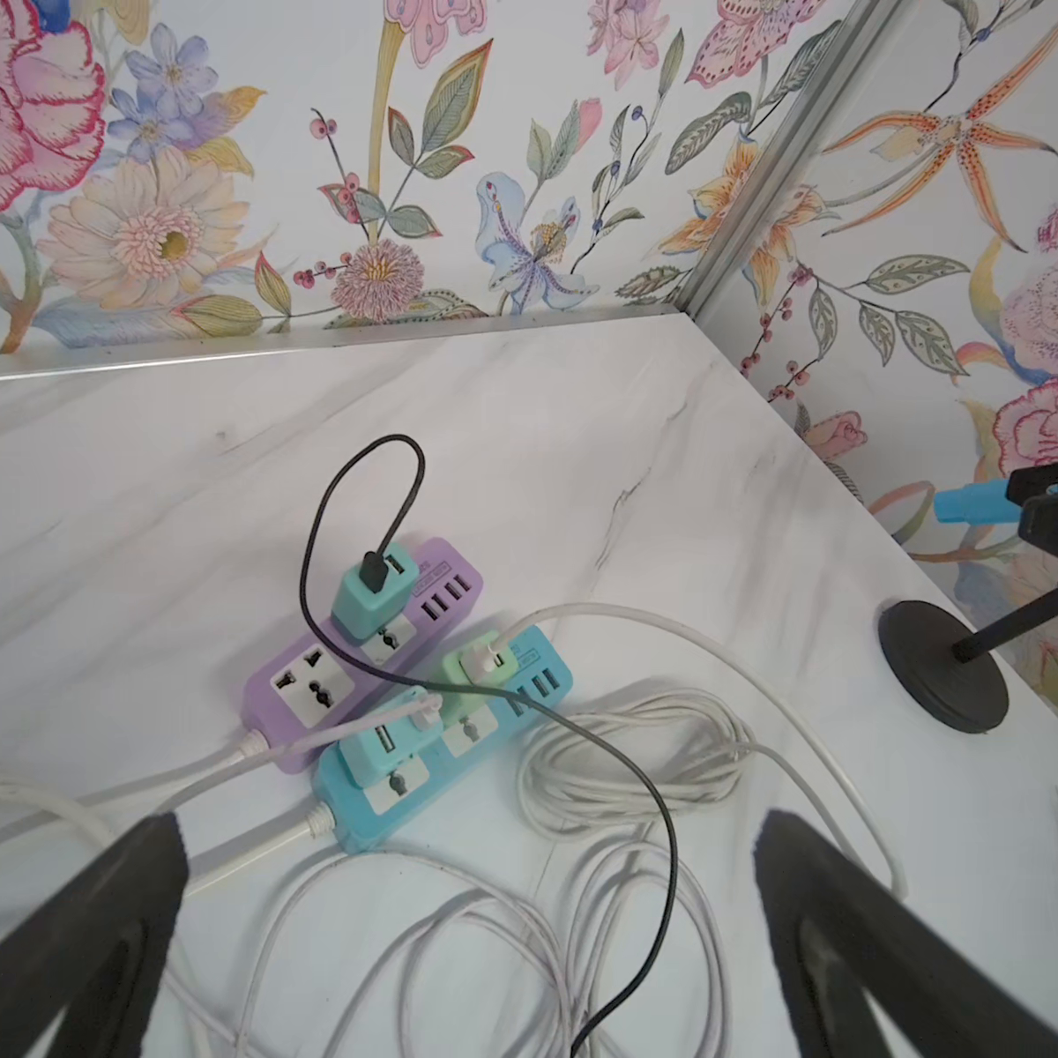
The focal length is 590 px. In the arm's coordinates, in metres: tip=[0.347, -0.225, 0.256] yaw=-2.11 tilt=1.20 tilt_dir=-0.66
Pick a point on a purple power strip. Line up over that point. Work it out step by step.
Purple power strip: at (308, 692)
Where the gripper would land: (316, 986)
Error right in the picture ~ -0.028 m
Error up in the picture ~ 0.115 m
Picture right, in the arm's axes = (cos(yaw), sin(yaw)) = (cos(-2.11), sin(-2.11)) = (-0.513, -0.858)
Picture up, in the arm's axes = (-sin(yaw), cos(yaw)) = (0.858, -0.513)
Move = error right * picture right + error up * picture up = -0.028 * (-0.513, -0.858) + 0.115 * (0.858, -0.513) = (0.113, -0.035) m
Target = tip + move = (0.347, -0.225) + (0.113, -0.035) = (0.460, -0.260) m
Length of the move = sqrt(0.113**2 + (-0.035)**2) = 0.118 m
Lined up already (within 0.02 m)? 0.118 >= 0.02, so no
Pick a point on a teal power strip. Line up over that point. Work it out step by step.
Teal power strip: at (372, 809)
Where the gripper would land: (316, 986)
Error right in the picture ~ 0.013 m
Error up in the picture ~ 0.064 m
Picture right, in the arm's axes = (cos(yaw), sin(yaw)) = (cos(-2.11), sin(-2.11)) = (-0.513, -0.858)
Picture up, in the arm's axes = (-sin(yaw), cos(yaw)) = (0.858, -0.513)
Move = error right * picture right + error up * picture up = 0.013 * (-0.513, -0.858) + 0.064 * (0.858, -0.513) = (0.048, -0.044) m
Target = tip + move = (0.347, -0.225) + (0.048, -0.044) = (0.395, -0.269) m
Length of the move = sqrt(0.048**2 + (-0.044)**2) = 0.065 m
Lined up already (within 0.02 m)? 0.065 >= 0.02, so no
